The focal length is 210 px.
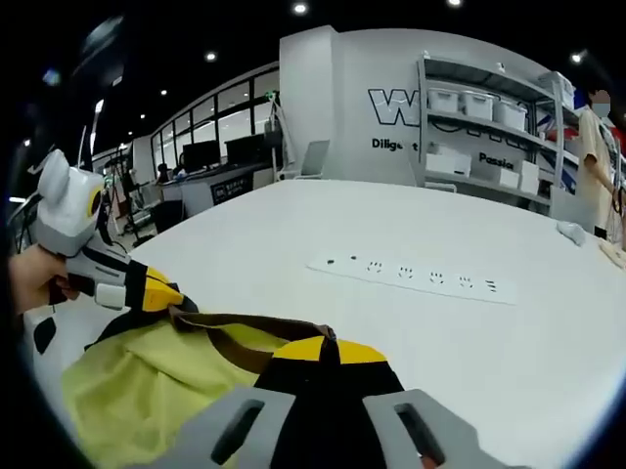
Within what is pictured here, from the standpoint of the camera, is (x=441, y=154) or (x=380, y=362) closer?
(x=380, y=362)

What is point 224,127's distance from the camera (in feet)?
10.239

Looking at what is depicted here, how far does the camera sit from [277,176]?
7.419 feet

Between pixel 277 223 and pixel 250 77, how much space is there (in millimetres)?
3648

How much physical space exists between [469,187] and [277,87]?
9.993 feet

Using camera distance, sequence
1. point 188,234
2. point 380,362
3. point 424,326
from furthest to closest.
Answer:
point 188,234 > point 424,326 > point 380,362

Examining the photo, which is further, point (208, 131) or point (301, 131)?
point (208, 131)

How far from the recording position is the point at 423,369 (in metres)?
0.130

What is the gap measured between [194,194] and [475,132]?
3.083 meters

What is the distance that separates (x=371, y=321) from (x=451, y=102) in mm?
1939

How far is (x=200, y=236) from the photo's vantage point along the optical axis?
387 mm

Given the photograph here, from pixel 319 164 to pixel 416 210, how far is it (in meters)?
1.542

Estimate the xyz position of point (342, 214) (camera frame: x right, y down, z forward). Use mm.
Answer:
(41, -67, 452)

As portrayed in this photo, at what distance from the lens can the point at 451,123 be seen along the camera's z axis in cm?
164.2

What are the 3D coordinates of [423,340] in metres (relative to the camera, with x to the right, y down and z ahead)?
(0.089, 0.087, 0.157)

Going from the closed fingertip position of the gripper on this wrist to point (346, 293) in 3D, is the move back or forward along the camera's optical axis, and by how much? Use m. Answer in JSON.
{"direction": "forward", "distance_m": 0.097}

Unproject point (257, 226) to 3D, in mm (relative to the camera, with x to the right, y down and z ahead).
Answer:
(-140, -39, 418)

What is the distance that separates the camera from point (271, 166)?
2274 millimetres

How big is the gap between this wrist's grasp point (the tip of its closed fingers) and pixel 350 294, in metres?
0.096

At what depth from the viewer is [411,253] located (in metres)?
0.292

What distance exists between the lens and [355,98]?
1.914 meters

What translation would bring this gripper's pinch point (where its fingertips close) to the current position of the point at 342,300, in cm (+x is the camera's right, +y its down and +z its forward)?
(0.9, 0.4, 8.6)

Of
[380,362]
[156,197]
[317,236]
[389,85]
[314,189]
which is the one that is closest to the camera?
[380,362]

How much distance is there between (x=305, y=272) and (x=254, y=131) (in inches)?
139.17

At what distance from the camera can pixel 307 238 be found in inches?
13.80

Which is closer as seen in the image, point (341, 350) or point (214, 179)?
point (341, 350)

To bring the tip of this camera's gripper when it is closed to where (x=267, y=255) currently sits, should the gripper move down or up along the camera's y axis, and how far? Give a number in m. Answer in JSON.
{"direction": "up", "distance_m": 0.039}
